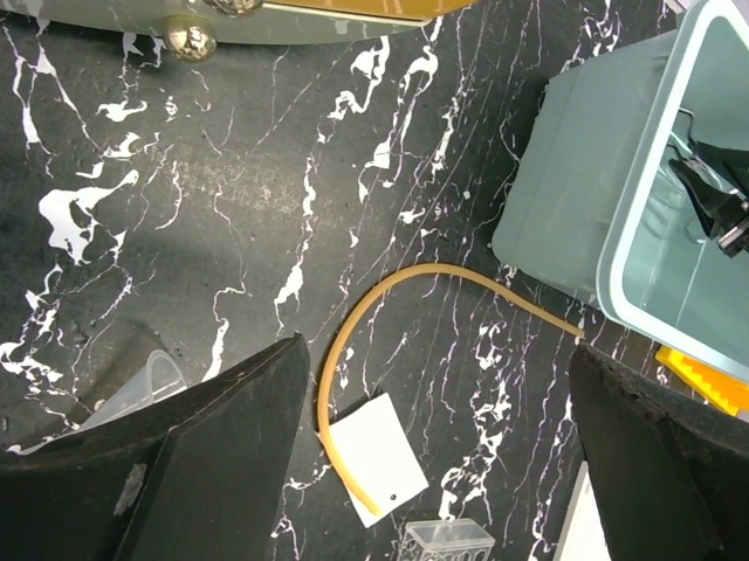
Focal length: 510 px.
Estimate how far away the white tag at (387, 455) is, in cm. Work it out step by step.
Real size ~ 5.1 cm
Endpoints: (350, 472), (410, 445)
Size in pixels = sqrt((410 - 350)**2 + (472 - 445)**2) = 66 px
Distance = focal length * real size / size in pixels = 510 * 5.1 / 66 = 39.4 cm
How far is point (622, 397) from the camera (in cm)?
10.4
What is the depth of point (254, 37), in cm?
26.2
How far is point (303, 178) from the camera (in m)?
0.328
